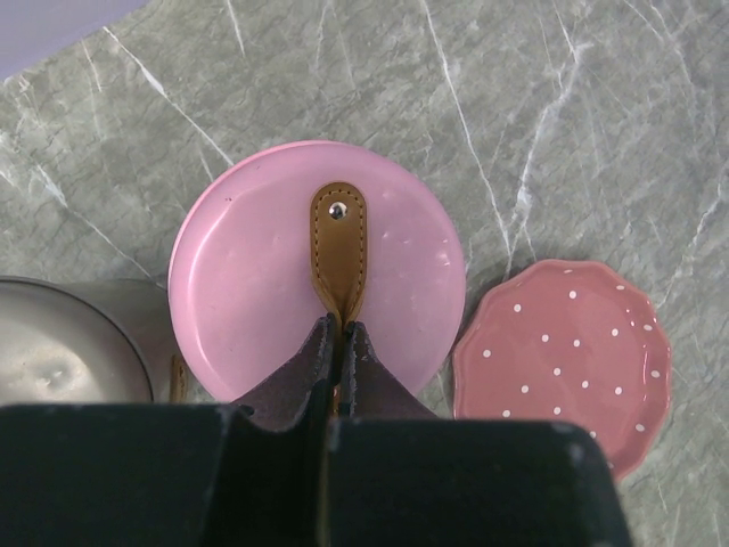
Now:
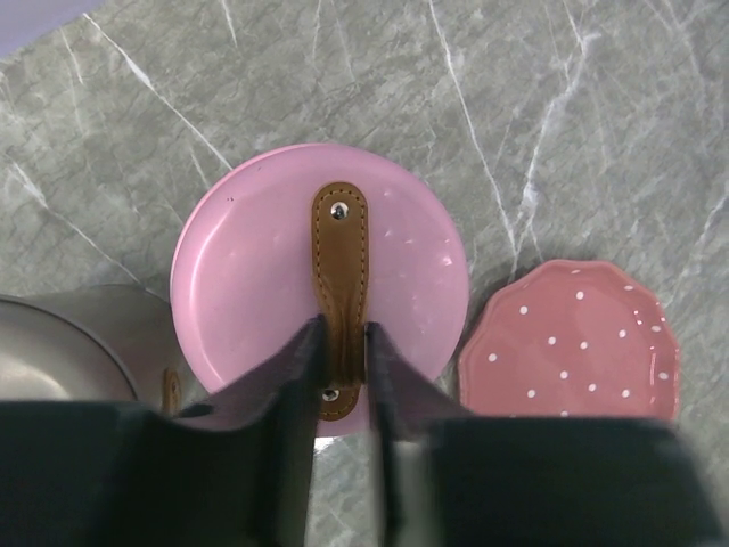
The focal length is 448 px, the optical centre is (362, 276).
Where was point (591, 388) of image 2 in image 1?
[584, 385]
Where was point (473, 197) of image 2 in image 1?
[468, 199]
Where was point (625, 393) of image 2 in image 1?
[618, 391]
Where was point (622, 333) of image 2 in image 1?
[615, 331]
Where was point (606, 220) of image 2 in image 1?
[599, 222]
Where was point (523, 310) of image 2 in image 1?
[517, 308]
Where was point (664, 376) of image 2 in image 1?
[656, 374]
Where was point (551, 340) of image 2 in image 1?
[545, 337]
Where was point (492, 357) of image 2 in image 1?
[486, 353]
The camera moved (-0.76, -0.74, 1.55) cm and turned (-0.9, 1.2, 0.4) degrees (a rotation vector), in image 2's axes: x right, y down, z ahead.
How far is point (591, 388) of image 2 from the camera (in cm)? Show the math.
Match in image 1: (584, 385)
Lens distortion: small
With the camera's turn undone = (584, 385) rotated by (0.9, -1.2, -0.4) degrees = (572, 375)
Shift in x = 572 − 591 = -19 px
Pixels from centre = 572 − 362 = 210 px
Depth = (focal length × move right − pixels from centre × move ahead) ÷ shift = (448 × (-0.76) − 210 × 1.55) ÷ (-19) = (-340.48 − 325.5) ÷ (-19) = -665.98 ÷ (-19) = 35.1 cm
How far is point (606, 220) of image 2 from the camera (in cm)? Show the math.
Match in image 1: (599, 222)
Lens distortion: small
With the camera's turn undone = (599, 222) rotated by (0.9, -1.2, -0.4) degrees = (587, 214)
Shift in x = 587 − 606 = -19 px
Pixels from centre = 587 − 362 = 225 px
Depth = (focal length × move right − pixels from centre × move ahead) ÷ shift = (448 × (-0.76) − 225 × 1.55) ÷ (-19) = (-340.48 − 348.75) ÷ (-19) = -689.23 ÷ (-19) = 36.3 cm
